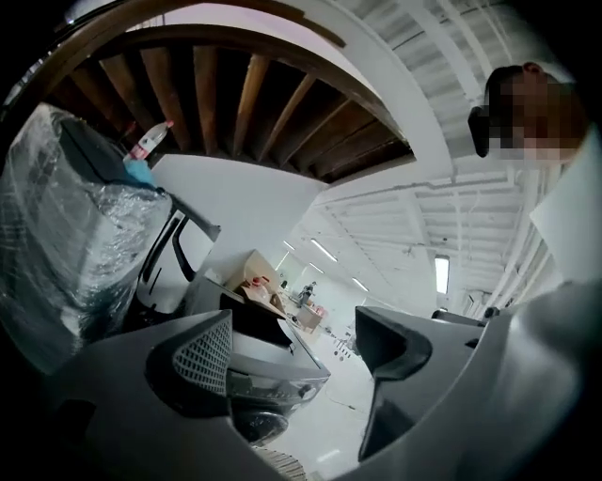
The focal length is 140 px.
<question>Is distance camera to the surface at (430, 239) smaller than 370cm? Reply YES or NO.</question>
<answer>YES</answer>
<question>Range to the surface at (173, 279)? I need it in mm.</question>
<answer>approx. 818mm</answer>
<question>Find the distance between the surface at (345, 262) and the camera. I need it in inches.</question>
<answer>approx. 171.9in</answer>
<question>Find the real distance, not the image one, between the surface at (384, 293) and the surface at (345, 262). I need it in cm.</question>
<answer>approx. 203.0cm</answer>
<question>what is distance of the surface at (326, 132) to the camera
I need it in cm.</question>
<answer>approx. 101.5cm</answer>
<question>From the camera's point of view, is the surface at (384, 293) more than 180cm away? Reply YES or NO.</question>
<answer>YES</answer>
